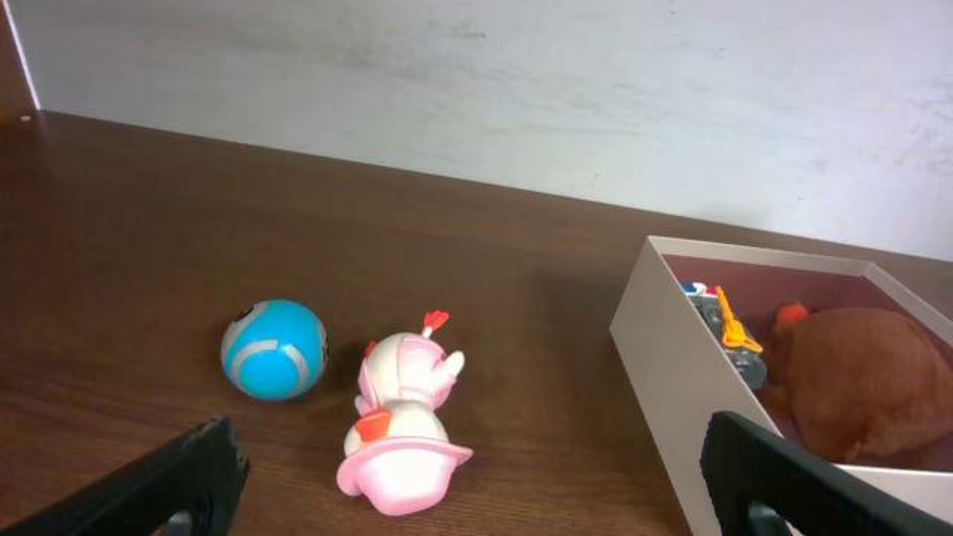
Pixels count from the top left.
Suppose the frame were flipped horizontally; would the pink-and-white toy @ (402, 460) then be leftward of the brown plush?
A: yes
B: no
B
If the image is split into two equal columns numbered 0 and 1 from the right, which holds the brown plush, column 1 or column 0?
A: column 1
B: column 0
B
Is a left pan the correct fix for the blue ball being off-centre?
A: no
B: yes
B
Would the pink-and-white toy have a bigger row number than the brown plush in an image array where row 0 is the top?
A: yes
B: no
A
